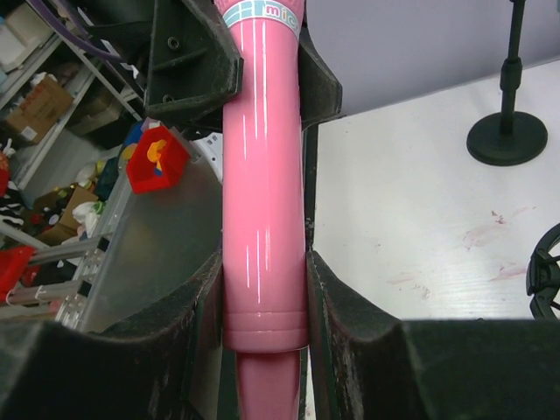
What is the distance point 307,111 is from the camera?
0.160 m

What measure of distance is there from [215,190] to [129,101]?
7.026 feet

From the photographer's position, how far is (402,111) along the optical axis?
2.247 ft

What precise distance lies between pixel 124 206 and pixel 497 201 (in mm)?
844

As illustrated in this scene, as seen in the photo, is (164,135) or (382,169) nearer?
(382,169)

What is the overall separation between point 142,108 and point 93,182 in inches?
26.11

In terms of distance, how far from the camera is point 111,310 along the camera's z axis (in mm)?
713

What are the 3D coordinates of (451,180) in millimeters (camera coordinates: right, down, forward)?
(273, -51, 553)

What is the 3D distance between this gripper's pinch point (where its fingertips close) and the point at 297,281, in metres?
0.029

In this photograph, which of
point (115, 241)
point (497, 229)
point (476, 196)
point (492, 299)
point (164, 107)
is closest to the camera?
point (164, 107)

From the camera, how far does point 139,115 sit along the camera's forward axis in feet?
8.516

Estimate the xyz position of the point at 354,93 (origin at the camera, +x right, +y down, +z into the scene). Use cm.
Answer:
(15.8, -25.8, 74.5)

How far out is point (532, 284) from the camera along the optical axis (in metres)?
0.163

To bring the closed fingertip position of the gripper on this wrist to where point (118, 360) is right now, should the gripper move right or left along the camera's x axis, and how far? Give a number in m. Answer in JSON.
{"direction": "left", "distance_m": 0.016}

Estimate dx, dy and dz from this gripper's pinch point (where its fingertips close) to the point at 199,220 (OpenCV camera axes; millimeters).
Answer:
(-174, 0, 603)

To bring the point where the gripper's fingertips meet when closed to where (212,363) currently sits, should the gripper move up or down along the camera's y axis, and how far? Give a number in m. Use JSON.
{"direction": "down", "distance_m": 0.023}

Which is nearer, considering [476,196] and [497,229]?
[497,229]

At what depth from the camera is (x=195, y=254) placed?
701mm

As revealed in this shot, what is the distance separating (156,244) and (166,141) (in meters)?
0.299

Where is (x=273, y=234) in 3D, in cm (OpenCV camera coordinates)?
(-0.3, 0.8, 12.2)

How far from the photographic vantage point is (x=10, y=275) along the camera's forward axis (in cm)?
87.3

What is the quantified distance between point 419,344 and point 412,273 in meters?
0.499

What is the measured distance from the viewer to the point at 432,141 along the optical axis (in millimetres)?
613

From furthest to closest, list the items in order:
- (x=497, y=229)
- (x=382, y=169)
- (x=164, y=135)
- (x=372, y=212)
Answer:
(x=164, y=135) > (x=382, y=169) > (x=372, y=212) > (x=497, y=229)

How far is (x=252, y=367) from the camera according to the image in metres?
0.116

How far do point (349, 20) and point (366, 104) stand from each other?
0.629 feet
